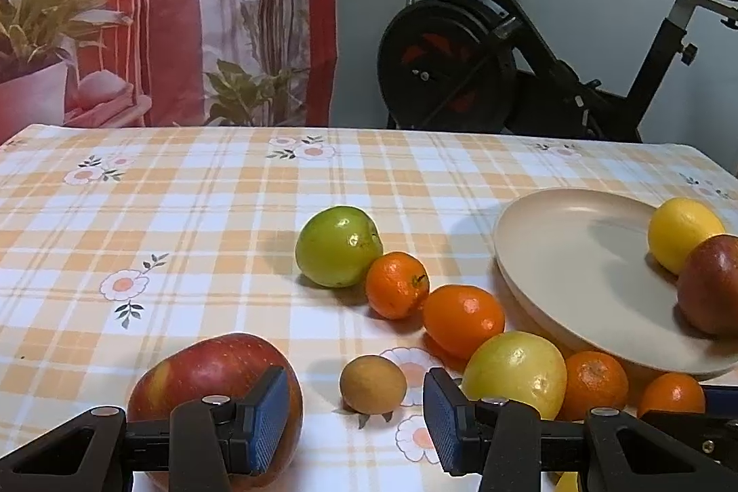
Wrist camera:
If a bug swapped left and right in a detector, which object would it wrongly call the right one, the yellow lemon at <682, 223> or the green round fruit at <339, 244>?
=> the green round fruit
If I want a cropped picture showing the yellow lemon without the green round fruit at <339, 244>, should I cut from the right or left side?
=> left
